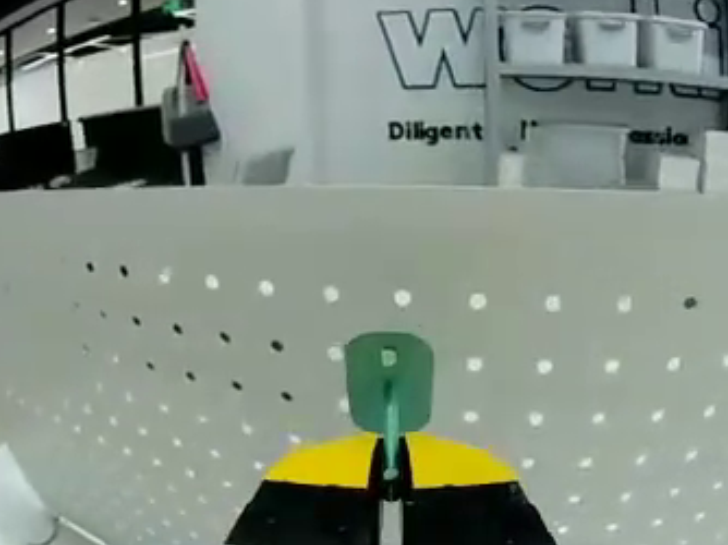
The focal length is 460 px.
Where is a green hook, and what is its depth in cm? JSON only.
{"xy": [389, 384], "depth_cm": 12.2}
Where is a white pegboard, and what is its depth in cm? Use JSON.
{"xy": [602, 380], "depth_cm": 15.1}
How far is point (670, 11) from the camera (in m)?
2.068
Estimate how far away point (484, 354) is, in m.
0.157
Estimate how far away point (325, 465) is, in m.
0.085
